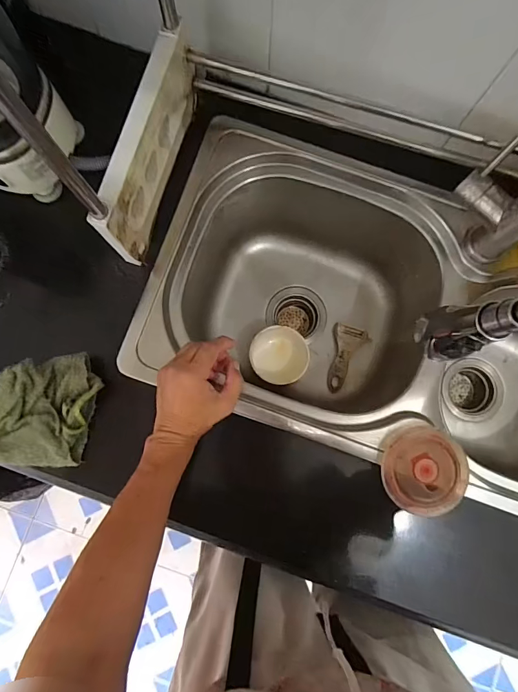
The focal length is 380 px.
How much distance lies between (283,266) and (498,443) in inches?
18.15

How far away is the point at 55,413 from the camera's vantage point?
447mm

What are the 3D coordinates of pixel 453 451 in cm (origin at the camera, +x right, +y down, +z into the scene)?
(23.6, 12.7, 46.4)

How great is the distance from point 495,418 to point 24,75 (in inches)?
32.59

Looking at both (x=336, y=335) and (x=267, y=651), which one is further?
(x=336, y=335)

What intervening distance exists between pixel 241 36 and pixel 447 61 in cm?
26.0

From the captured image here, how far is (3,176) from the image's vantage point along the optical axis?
17.81 inches

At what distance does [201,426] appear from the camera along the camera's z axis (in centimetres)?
43.7

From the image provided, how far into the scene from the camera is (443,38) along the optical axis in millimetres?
460

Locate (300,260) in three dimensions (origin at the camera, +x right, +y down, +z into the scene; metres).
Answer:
(0.076, -0.158, 0.712)

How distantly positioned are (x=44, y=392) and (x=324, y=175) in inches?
18.20

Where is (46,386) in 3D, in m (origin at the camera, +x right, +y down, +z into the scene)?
(-0.249, 0.047, 0.448)

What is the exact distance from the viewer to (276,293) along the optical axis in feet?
2.307

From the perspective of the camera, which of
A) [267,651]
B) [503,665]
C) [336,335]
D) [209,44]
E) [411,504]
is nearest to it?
[267,651]

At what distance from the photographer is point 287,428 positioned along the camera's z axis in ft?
1.562

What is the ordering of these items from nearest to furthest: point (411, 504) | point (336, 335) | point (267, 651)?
point (267, 651) → point (411, 504) → point (336, 335)

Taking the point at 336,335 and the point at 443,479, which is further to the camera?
the point at 336,335

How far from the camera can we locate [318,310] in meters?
0.708

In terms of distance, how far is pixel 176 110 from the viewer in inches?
18.55

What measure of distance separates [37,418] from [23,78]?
1.207ft

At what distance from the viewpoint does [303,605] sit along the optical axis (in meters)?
0.457

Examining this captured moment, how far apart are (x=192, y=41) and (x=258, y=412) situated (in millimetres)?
474

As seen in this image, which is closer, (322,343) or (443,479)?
(443,479)
